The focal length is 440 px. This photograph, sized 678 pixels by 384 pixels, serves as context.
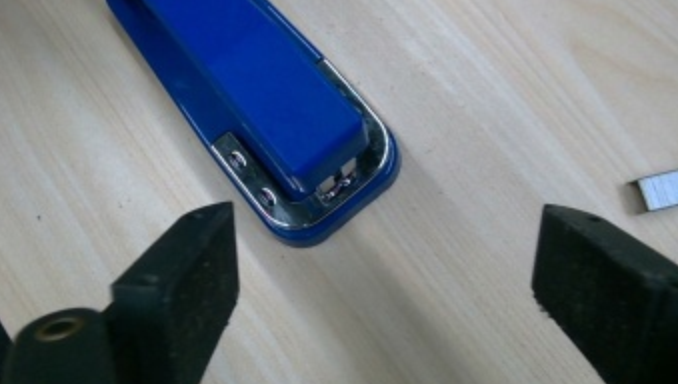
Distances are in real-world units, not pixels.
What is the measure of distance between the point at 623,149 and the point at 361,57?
0.11m

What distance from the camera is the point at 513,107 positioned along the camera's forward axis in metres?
0.17

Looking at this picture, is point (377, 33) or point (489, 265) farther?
point (377, 33)

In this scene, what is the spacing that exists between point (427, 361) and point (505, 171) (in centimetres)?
7.6

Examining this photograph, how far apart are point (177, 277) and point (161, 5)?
0.10 metres

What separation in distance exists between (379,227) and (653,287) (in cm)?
10.5

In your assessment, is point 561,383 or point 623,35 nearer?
point 561,383

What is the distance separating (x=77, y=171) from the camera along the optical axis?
173 millimetres

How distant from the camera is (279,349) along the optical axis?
6.13 inches

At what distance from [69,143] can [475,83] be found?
0.537 ft

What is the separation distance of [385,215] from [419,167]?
0.02 meters

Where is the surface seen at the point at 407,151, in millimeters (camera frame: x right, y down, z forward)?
(26, -16, 168)

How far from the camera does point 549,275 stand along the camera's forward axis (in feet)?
0.30

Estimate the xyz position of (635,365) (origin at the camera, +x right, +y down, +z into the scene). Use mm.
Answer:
(47, 27, 66)

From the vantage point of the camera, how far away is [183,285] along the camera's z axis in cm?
7.0

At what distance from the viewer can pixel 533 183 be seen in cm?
16.3

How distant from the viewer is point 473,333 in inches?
6.05

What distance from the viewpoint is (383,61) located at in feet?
0.58

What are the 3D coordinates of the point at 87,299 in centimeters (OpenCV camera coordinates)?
(-9.4, 4.0, 16.3)

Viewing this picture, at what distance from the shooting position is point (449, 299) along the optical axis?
15.6cm
